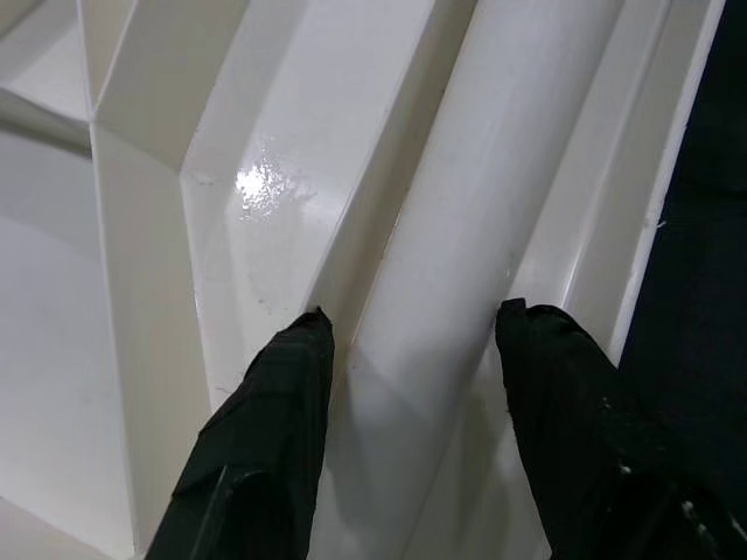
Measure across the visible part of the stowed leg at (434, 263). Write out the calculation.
Physical size ≈ 2.8 cm
Edges: (388, 245), (506, 292)
Size in the image = sqrt((506 - 388)^2 + (292 - 245)^2) = 127 px
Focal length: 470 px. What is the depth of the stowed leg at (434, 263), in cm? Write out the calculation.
Depth = focal length * physical size / size in the image = 470 * 2.8 / 127 = 10.4 cm
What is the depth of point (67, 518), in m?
0.127
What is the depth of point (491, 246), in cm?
10.2
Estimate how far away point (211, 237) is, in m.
0.144
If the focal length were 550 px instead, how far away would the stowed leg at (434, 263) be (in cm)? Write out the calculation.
Depth = focal length * physical size / size in the image = 550 * 2.8 / 127 = 12.1 cm
